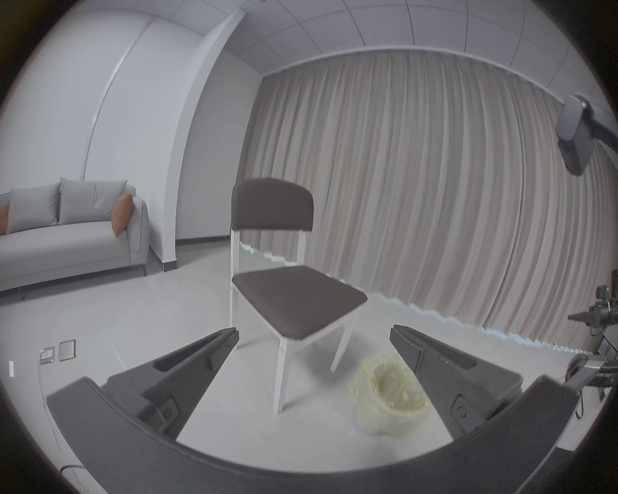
Input: Give me the depth of the spot at (202, 307).
[A] 0.6m [B] 0.2m [C] 0.3m [D] 0.9m
Output: D
Input: I want to know how far the spot at (382, 107) is from the camera.
[A] 1.3m [B] 0.6m
Output: A
Input: which of the spot at (262, 359) and the spot at (405, 261) does the camera see from farther away
[A] the spot at (262, 359) [B] the spot at (405, 261)
Output: B
